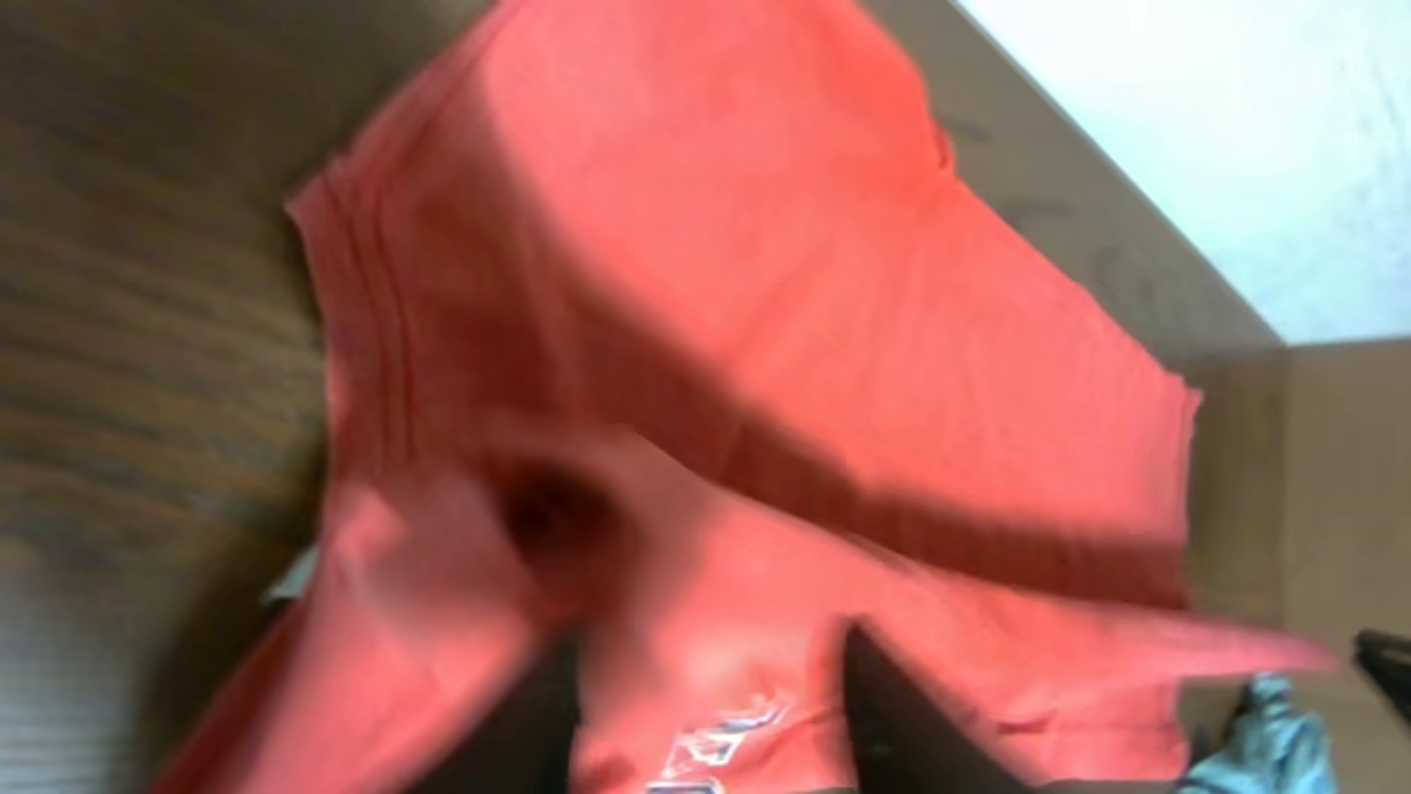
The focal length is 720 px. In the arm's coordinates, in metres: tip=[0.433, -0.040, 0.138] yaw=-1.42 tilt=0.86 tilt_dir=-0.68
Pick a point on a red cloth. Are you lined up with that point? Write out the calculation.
Red cloth: at (653, 234)
Spot straight below the gripper: (380, 544)
Gap right in the image ≈ 0.096 m
Gap up in the image ≈ 0.111 m
Image right, in the arm's axes = (cos(yaw), sin(yaw)) = (cos(-1.42), sin(-1.42)) = (0.150, -0.989)
Image up, in the arm's axes = (-sin(yaw), cos(yaw)) = (0.989, 0.150)
Move = gap right × image right + gap up × image up = 0.096 × (0.150, -0.989) + 0.111 × (0.989, 0.150) = (0.124, -0.078) m
Target = tip + move = (0.433, -0.040) + (0.124, -0.078) = (0.557, -0.118) m
Length of the move = √(0.124² + (-0.078)²) = 0.146 m
Lined up (within 0.02 m)? 0.146 ≥ 0.02, so no
